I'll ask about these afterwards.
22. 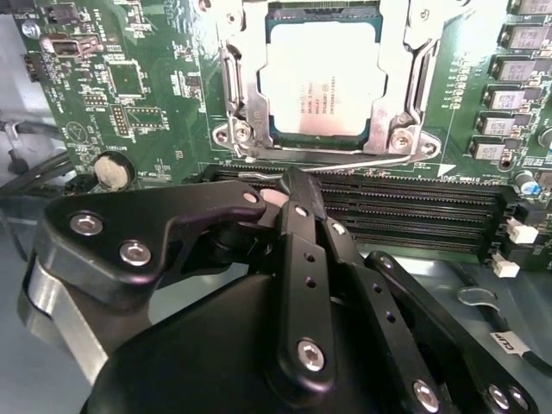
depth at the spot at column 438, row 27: 12.0 cm
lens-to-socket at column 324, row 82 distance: 13.5 cm
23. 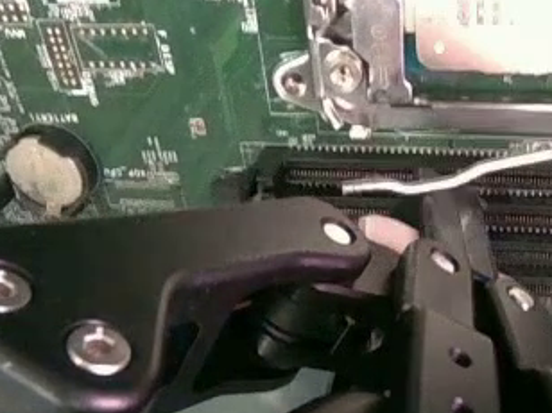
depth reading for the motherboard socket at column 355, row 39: 14.4 cm
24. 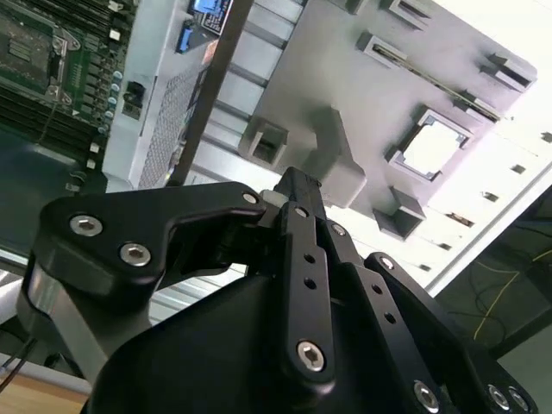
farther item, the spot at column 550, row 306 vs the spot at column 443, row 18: the spot at column 550, row 306
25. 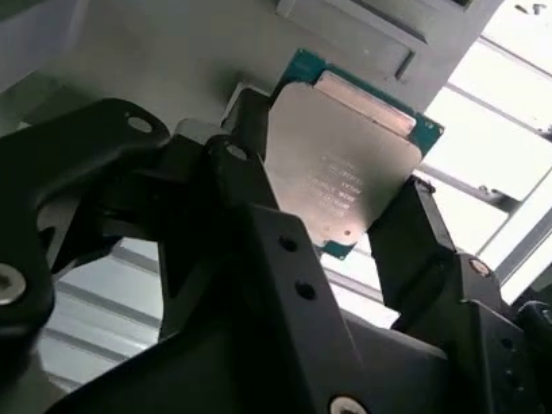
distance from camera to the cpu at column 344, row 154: 14.1 cm
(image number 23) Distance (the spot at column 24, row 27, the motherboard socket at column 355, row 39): 7.9 cm
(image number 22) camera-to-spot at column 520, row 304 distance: 15.9 cm
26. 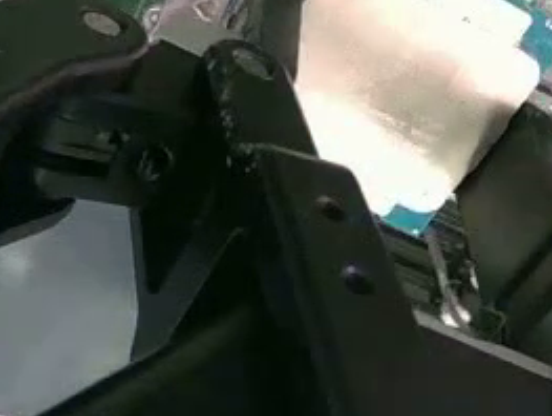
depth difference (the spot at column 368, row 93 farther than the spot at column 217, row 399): 6.5 cm
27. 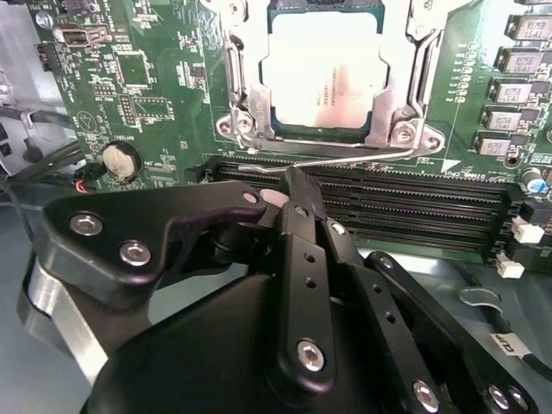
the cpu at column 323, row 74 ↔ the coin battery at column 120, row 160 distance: 12.3 cm
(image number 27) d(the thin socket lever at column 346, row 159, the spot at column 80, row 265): 12.2 cm
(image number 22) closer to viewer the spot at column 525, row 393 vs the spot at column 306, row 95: the spot at column 525, row 393
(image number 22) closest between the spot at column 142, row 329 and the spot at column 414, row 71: the spot at column 142, row 329
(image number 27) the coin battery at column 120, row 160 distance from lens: 19.2 cm
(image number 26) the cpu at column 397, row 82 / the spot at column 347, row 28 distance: 1.3 cm
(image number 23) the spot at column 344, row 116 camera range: 16.0 cm
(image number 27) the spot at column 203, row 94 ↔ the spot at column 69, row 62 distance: 7.5 cm
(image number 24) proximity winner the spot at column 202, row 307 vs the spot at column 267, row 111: the spot at column 202, row 307
